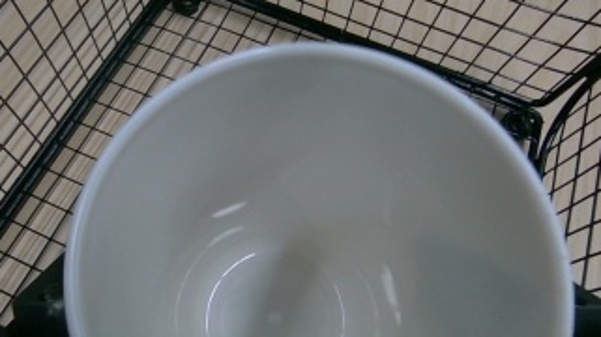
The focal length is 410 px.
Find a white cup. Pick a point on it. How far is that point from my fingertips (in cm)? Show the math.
Where the fingertips would meet: pixel (283, 244), depth: about 11.4 cm
White cup: pixel (248, 184), depth: about 9.6 cm
Forward = object depth - fingertip depth = 9.6 - 11.4 = -1.8 cm
Right of the fingertips: about -1.0 cm
Down from the fingertips: about -1.5 cm
Straight-line distance = sqrt(forward^2 + right^2 + down^2) = sqrt((-1.8)^2 + (-1.0)^2 + (-1.5)^2) = 2.5 cm
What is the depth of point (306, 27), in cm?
20.8
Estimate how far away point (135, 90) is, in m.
0.20
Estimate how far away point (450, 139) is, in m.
0.07
